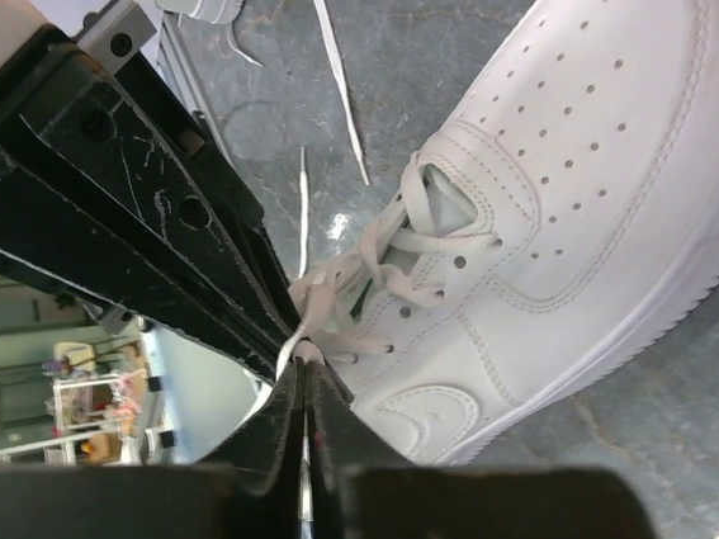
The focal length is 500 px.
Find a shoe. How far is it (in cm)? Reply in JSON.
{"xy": [545, 240], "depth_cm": 14.5}
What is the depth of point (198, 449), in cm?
71.4
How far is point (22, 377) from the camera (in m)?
4.293
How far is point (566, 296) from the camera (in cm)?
15.4
